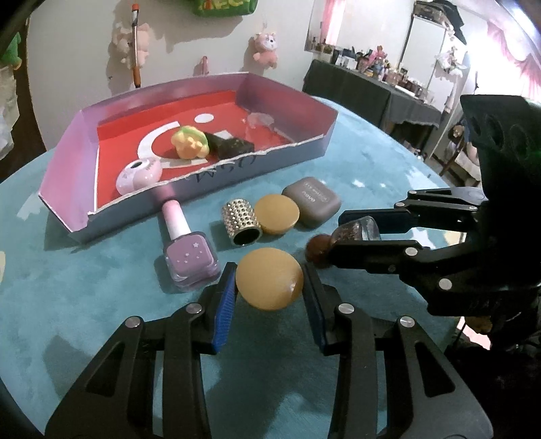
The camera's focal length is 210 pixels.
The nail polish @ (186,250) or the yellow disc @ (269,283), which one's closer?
the yellow disc
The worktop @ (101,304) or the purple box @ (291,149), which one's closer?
the worktop
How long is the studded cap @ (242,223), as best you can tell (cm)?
3.7 cm
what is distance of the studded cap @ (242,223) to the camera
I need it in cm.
15.0 cm
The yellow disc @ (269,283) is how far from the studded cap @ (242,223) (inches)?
2.2 in
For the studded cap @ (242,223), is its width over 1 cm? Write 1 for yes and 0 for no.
1
